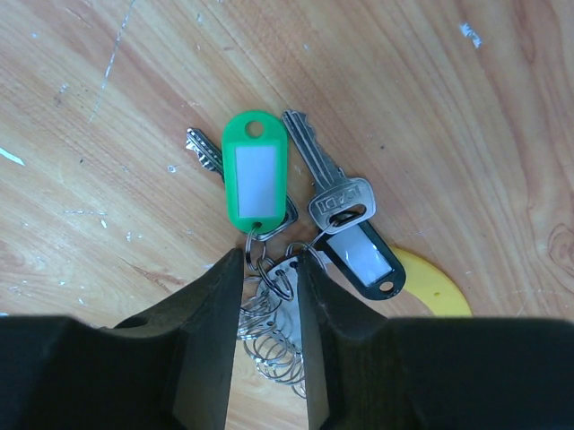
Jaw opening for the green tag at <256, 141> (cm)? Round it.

About 2 centimetres

